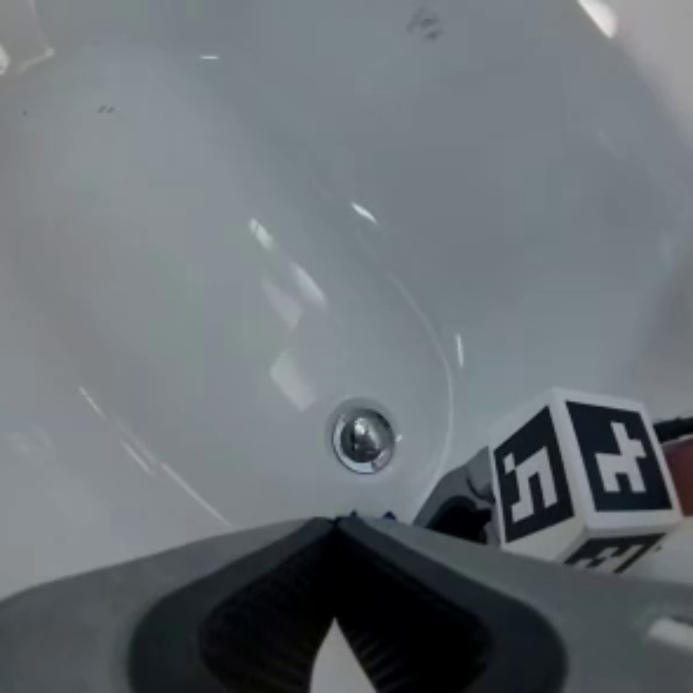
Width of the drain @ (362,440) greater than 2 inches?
Yes.
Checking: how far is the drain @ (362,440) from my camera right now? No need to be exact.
37 centimetres.
